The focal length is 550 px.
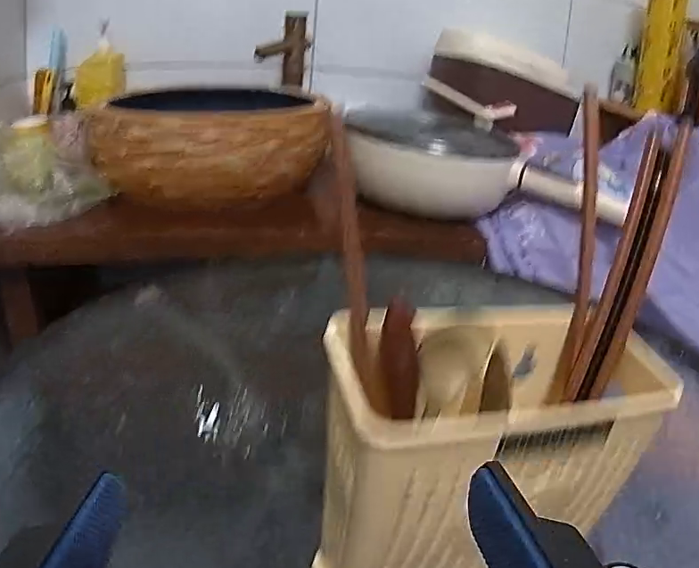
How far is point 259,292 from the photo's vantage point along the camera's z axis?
1.864 feet

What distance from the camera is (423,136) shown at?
76.9cm

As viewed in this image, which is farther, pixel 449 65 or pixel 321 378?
pixel 449 65

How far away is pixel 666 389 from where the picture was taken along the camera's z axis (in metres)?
0.20

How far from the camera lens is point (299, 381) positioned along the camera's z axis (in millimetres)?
438

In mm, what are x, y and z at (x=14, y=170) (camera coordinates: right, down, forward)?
(-476, -173, 671)

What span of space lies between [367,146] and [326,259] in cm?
20.5

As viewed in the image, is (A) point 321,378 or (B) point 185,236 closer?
(A) point 321,378

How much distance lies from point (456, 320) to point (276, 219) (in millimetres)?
546

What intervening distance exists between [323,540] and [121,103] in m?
0.83

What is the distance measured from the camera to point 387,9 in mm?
1041

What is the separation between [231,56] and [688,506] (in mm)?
1048

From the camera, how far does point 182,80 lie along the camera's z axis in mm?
1016

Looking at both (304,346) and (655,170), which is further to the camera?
(304,346)

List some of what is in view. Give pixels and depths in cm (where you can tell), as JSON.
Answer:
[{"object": "wooden counter", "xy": [209, 238], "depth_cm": 69.1}, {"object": "lidded white pan", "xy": [429, 162], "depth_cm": 73.5}, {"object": "beige slotted utensil holder", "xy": [440, 508], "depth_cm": 18.8}, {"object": "round glass table", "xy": [121, 402]}, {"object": "woven basin", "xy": [209, 143], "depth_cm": 67.0}, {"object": "wooden spatula", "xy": [391, 348], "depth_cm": 20.7}]

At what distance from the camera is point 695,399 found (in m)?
0.47

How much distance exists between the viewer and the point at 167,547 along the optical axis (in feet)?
0.91

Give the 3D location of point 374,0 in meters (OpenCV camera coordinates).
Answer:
(0.061, -0.588, 1.028)
